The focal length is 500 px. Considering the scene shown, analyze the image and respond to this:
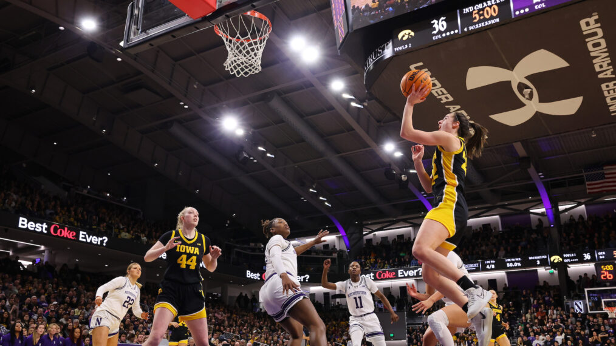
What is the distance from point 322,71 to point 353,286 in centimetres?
1234

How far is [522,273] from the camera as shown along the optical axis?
3431cm

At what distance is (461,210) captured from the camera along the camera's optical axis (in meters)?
4.86

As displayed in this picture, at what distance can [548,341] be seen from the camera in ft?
71.0

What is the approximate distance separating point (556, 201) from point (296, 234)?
19155mm

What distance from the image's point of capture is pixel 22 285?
20.7 m

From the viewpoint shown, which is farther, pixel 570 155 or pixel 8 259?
pixel 570 155

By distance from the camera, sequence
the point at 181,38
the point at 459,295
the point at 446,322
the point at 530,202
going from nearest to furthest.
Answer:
1. the point at 459,295
2. the point at 446,322
3. the point at 181,38
4. the point at 530,202

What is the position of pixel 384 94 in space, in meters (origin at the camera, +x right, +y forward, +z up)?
(1.74, 11.26, 1.78)

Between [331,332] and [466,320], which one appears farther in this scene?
[331,332]

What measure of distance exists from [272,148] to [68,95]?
10.6 metres

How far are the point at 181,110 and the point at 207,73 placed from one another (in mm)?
3611

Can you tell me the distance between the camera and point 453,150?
16.5ft

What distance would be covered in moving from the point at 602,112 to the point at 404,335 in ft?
47.9

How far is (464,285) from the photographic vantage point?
4.54 m

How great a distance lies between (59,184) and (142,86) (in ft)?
37.4

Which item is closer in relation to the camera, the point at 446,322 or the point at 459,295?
the point at 459,295

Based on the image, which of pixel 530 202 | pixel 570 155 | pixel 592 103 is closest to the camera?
pixel 592 103

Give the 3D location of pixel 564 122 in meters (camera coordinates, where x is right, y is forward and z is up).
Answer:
(6.32, 12.27, 1.25)

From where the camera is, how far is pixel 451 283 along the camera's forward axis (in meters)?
5.02

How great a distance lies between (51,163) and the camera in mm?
29875

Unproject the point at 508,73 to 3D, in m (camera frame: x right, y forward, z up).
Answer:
(4.31, 10.70, 2.15)

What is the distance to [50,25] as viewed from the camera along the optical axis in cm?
2034
